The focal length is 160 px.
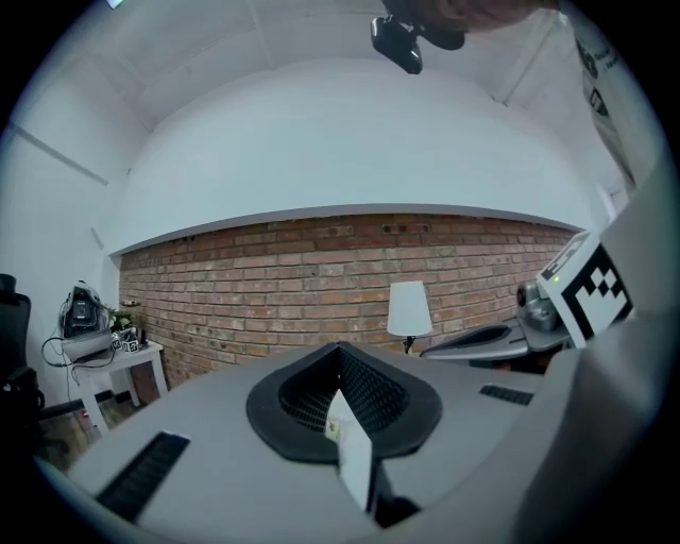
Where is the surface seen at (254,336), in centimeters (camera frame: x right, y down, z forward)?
(-38.2, 31.2, 65.1)

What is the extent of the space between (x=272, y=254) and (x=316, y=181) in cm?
37.3

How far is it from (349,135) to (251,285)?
82.2 cm

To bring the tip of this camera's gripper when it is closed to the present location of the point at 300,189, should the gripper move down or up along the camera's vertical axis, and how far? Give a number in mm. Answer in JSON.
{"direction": "up", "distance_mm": 360}

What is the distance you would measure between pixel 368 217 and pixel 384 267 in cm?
23.9

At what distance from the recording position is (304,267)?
0.688 m

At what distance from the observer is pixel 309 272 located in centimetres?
68.3

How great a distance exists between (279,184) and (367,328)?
0.695 m

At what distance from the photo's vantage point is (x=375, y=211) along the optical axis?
639 millimetres

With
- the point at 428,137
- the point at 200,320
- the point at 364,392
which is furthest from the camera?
the point at 200,320

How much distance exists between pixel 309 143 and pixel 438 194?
59.5cm

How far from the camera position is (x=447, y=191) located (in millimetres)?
553

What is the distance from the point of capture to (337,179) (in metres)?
0.578

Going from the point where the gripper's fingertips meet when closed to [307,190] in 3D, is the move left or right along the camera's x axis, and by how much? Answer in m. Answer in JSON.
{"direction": "left", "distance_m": 0.126}

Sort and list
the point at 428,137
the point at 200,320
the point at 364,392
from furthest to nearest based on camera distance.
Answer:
the point at 200,320 → the point at 428,137 → the point at 364,392

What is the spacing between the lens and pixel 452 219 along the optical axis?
68.8cm

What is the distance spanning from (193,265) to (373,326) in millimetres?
995

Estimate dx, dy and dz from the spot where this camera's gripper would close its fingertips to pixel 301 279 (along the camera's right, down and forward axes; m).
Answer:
(-0.168, -0.002, 0.570)

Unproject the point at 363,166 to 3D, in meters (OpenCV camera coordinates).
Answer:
(0.103, -0.412, 0.579)

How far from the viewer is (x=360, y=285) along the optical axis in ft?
2.182

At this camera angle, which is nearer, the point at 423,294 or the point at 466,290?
the point at 423,294

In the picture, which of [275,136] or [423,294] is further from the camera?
[275,136]

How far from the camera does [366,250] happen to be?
27.01 inches

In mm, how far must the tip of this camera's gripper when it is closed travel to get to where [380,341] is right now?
598

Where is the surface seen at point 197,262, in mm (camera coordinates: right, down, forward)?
(-784, -29, 722)

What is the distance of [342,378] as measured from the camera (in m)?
0.097
